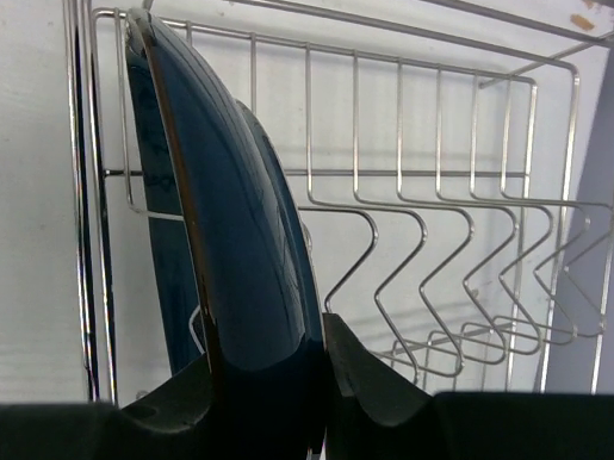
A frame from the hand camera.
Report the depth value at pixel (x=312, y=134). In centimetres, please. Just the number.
26.2
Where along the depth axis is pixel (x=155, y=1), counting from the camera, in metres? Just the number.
0.212
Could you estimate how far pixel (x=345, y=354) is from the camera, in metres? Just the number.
0.103
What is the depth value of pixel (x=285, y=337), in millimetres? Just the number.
90
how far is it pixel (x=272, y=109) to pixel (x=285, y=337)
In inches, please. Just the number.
7.0
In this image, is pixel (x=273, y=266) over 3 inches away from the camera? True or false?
True
